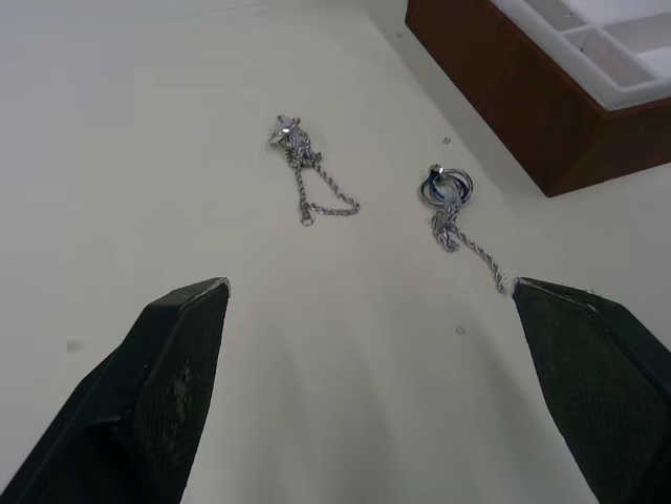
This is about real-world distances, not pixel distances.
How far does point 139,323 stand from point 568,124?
0.633 ft

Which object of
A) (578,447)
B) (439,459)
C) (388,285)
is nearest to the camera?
(578,447)

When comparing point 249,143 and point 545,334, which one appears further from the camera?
point 249,143

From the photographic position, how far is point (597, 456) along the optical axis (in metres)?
0.07

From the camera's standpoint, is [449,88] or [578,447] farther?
[449,88]

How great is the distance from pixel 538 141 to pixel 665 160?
7.9 centimetres

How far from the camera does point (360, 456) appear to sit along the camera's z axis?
0.14 m

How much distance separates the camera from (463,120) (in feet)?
0.78

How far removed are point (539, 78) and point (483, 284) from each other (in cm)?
10.1

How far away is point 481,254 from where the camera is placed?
0.621ft

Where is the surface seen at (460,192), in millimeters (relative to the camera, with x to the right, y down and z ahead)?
(62, -29, 203)

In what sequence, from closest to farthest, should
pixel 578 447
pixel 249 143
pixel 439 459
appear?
pixel 578 447
pixel 439 459
pixel 249 143

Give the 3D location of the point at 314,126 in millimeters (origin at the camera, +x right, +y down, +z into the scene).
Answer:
(-12, -70, 232)

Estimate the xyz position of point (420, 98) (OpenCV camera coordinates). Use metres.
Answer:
(0.051, -0.091, 0.245)

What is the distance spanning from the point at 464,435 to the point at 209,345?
0.11m

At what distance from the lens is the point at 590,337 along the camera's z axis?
0.238ft

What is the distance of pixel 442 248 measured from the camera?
191mm

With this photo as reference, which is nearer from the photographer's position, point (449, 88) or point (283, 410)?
point (283, 410)

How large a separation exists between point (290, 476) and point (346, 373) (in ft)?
0.13

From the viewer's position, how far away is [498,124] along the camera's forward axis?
8.89 inches

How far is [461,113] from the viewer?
23.9cm

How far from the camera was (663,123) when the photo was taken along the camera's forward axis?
18.9cm

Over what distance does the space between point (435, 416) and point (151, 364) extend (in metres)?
0.12
